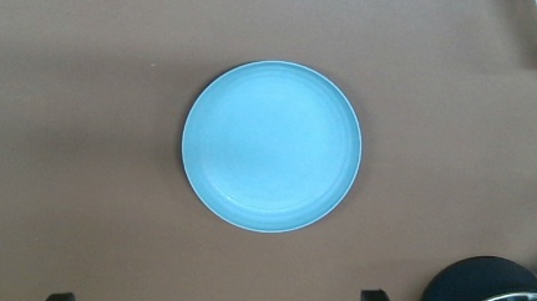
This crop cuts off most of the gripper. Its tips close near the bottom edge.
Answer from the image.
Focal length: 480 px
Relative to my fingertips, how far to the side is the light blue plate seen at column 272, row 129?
It comes to 37 millimeters to the right.

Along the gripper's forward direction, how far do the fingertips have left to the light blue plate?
The light blue plate: 389 millimeters.

